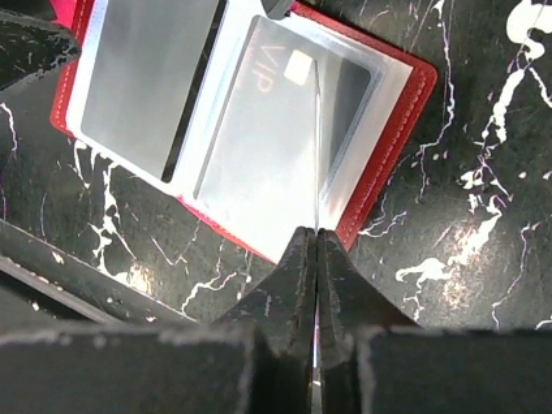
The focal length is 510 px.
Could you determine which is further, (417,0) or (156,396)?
(417,0)

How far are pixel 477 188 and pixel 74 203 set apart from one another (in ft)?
0.665

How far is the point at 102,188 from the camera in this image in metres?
0.266

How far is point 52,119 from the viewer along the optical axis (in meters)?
0.257

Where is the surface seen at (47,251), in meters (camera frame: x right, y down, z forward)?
(-0.127, 0.025, 0.299)

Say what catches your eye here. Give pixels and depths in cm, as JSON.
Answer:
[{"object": "open red card holder", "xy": [404, 121], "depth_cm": 18.1}, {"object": "dark credit card", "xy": [317, 149], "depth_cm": 19.4}]

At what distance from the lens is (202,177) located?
0.729 ft

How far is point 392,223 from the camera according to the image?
0.670 feet

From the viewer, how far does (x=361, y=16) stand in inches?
7.28

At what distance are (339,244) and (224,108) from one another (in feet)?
0.323

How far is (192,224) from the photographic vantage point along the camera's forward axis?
248mm

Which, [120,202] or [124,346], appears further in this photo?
[120,202]

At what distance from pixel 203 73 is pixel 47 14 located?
67mm

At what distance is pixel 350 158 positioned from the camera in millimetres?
191

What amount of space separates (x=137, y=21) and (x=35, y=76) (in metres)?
0.050

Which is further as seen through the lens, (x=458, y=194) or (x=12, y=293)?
(x=12, y=293)

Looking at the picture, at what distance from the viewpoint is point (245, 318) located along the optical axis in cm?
8.6

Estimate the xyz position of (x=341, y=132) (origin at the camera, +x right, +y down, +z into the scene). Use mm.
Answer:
(25, -28, 188)
